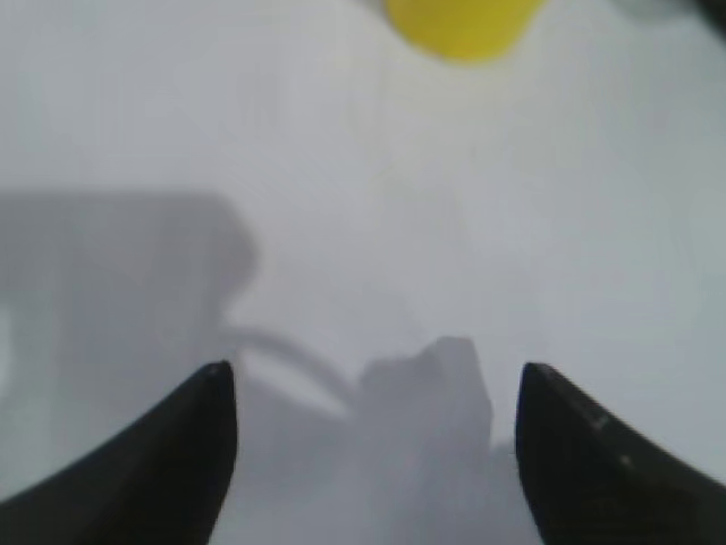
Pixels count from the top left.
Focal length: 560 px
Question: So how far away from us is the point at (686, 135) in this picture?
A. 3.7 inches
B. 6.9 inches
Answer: B.

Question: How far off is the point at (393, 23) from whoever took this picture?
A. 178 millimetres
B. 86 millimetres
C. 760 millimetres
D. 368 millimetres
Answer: A.

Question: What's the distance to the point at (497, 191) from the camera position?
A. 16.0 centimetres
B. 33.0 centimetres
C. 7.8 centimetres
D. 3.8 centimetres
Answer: A.

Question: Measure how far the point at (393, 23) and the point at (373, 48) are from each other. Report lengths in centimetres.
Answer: 1.2 centimetres

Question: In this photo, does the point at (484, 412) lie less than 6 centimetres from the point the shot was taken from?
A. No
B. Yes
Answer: A.

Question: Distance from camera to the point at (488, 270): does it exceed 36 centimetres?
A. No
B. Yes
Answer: A.

